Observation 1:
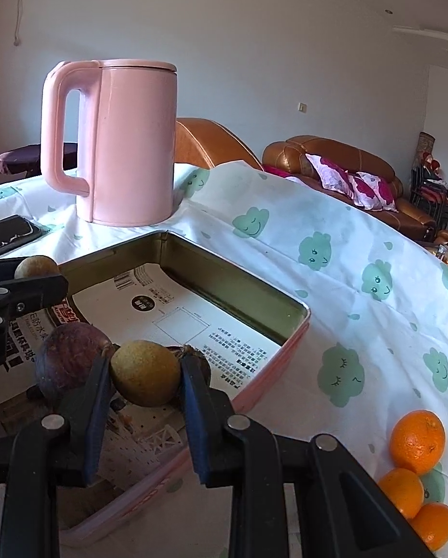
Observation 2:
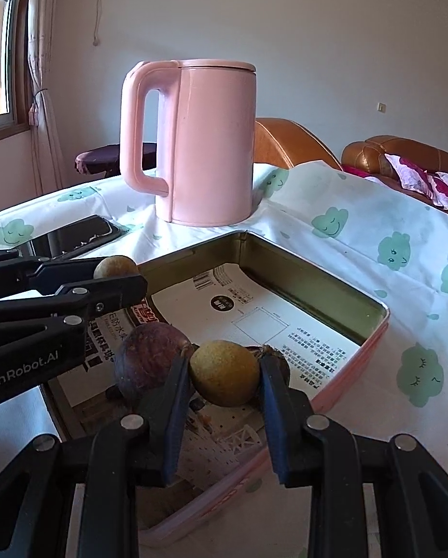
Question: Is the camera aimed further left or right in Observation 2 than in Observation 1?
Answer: left

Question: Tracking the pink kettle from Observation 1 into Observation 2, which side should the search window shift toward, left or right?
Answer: right

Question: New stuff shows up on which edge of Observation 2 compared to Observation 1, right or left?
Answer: left

